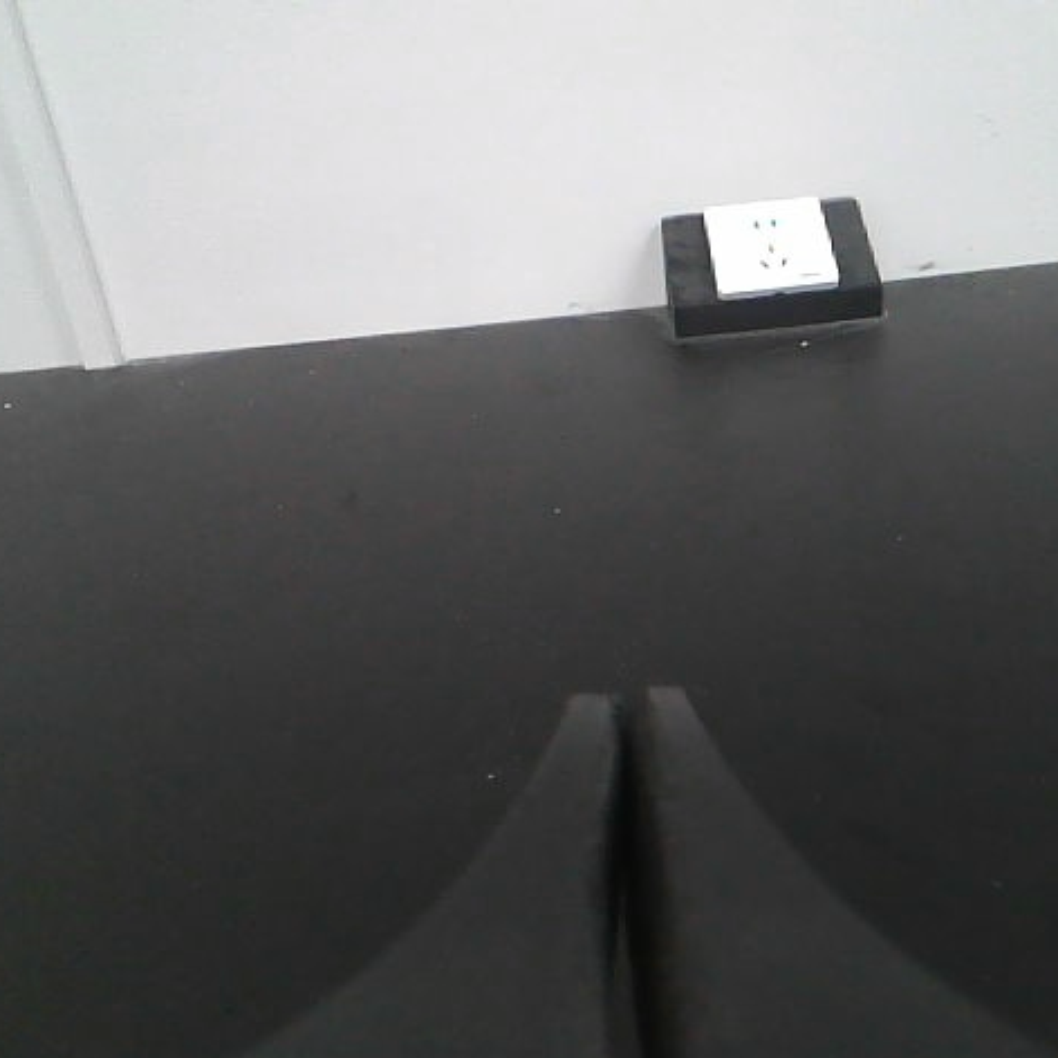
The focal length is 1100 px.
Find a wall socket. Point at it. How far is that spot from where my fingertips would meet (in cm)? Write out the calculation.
Where the fingertips would meet: at (628, 760), depth ≈ 12.0 cm
Wall socket: at (772, 247), depth ≈ 79.9 cm
Forward = object depth − fingertip depth = 79.9 − 12.0 = 67.9 cm
Right of the fingertips ≈ 10.5 cm
Down from the fingertips ≈ -20.2 cm
Distance = √(forward² + right² + down²) = √(67.9² + 10.5² + (-20.2)²) = 71.6 cm
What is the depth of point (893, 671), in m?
0.403
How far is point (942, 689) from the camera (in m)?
0.390
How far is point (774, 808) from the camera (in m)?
0.344
